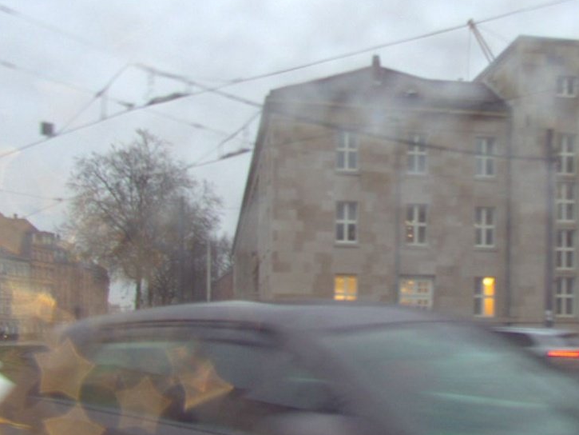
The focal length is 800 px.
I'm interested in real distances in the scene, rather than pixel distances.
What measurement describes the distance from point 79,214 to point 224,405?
2528 inches

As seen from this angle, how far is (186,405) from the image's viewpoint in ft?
13.6

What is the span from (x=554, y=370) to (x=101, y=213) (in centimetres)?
6343

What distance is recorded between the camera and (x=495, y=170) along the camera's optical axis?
40.7 meters

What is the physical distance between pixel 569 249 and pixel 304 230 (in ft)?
49.0

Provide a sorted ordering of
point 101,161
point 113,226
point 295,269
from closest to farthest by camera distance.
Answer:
point 295,269, point 101,161, point 113,226

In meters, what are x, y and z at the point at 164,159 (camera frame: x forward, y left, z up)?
(70.47, 10.53, 4.67)

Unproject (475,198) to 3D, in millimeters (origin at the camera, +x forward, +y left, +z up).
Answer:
(40388, -9536, 938)

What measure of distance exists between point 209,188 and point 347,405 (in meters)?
64.8

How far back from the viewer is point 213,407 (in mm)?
4277

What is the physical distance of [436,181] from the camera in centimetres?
4034

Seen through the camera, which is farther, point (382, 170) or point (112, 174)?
point (112, 174)

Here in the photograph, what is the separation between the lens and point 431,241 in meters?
39.9

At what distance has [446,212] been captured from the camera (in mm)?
40145

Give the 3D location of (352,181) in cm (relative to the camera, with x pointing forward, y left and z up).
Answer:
(3988, -321, 173)

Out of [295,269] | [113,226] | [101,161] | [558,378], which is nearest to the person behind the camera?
[558,378]

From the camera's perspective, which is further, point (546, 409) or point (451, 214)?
point (451, 214)

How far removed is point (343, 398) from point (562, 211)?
3802 centimetres

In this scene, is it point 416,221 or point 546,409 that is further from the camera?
point 416,221

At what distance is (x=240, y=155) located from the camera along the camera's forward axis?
65.0ft

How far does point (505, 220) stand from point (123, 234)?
3548 cm

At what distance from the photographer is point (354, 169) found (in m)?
43.9

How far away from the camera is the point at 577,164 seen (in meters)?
39.7
